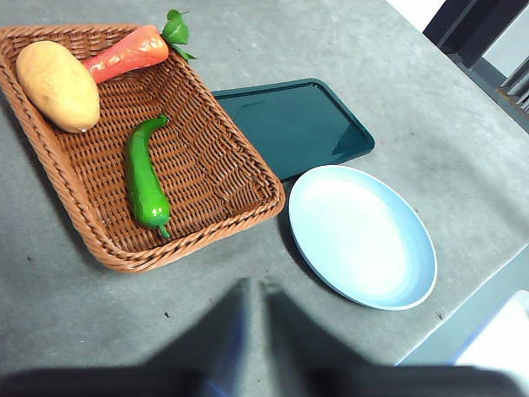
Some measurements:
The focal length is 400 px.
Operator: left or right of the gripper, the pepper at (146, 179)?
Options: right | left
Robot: left
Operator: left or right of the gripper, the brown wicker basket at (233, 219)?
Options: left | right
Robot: left
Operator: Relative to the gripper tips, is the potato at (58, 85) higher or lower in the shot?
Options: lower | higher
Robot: higher
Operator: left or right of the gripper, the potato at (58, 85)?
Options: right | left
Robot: left
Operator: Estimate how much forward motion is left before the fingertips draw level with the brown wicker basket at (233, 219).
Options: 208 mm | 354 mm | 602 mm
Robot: 208 mm
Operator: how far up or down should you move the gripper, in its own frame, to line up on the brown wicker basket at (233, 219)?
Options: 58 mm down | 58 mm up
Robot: 58 mm down
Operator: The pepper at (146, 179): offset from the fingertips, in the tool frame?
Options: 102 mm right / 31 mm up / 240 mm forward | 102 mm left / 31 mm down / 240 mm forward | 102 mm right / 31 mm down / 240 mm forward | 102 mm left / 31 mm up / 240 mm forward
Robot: 102 mm left / 31 mm down / 240 mm forward
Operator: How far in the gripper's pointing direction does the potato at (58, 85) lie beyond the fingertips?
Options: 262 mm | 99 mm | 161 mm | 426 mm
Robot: 262 mm
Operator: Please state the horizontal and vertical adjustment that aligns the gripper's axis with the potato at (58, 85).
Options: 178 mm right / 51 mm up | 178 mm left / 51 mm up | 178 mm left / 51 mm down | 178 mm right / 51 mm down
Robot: 178 mm left / 51 mm up
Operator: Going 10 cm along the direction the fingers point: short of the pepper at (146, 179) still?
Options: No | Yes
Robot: Yes
